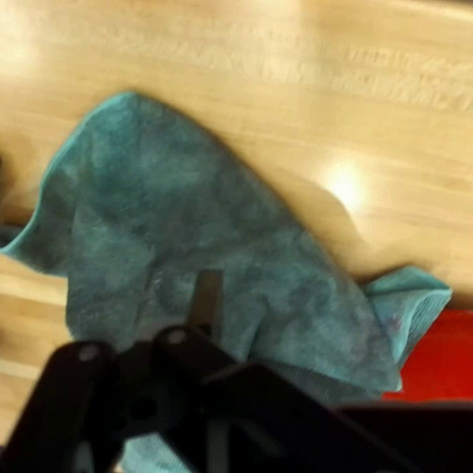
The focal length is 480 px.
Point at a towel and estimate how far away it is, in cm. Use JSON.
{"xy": [188, 217], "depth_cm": 32.0}
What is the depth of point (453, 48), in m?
0.26
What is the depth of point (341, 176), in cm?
31.5
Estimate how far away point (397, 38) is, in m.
0.26
